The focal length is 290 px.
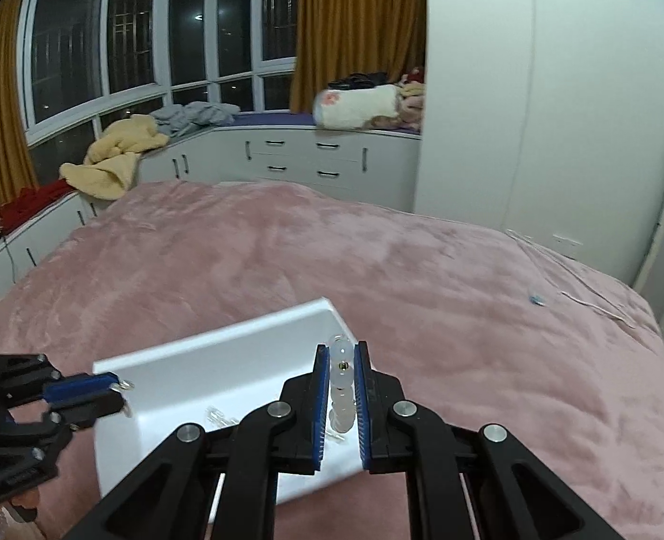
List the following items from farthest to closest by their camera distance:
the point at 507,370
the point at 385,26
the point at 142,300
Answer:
the point at 385,26 > the point at 142,300 > the point at 507,370

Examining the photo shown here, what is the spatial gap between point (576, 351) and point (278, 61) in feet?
8.130

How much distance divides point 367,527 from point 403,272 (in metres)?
0.405

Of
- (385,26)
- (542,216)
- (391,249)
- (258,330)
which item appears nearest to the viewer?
(258,330)

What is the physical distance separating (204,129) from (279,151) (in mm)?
614

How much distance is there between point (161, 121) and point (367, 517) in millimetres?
2439

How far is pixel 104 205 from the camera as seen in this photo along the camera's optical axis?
1164 millimetres

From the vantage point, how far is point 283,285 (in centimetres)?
47.3

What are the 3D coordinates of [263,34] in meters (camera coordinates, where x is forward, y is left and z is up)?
(1.779, 0.586, 1.936)

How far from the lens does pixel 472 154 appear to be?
0.960 m

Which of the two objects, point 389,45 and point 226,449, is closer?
point 226,449

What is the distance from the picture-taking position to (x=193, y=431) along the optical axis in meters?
0.065

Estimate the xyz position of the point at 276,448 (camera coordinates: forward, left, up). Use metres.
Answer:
(0.067, 0.015, -0.047)

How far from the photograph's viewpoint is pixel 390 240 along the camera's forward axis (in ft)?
1.965

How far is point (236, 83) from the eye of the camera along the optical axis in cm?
214.8

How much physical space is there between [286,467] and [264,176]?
6.266 ft

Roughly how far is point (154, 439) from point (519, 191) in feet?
4.262

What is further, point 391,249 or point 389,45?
point 389,45

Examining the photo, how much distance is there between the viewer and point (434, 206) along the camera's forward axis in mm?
1153

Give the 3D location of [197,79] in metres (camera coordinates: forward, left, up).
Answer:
(2.051, 1.242, 1.739)

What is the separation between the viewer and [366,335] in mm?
406

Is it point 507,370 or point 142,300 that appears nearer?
point 507,370

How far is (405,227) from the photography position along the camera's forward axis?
0.639 m
